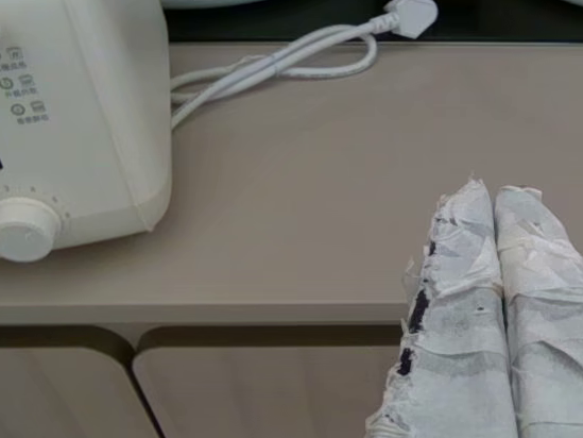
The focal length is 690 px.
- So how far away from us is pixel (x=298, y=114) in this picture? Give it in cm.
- Close to 50cm.
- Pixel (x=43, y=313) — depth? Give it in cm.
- Its depth is about 41cm.
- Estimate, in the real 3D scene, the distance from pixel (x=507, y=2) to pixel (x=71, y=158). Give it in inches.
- Roughly 16in in a straight line.
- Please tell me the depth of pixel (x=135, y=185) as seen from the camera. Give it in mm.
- Roughly 364mm.
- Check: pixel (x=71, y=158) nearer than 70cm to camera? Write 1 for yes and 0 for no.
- 1
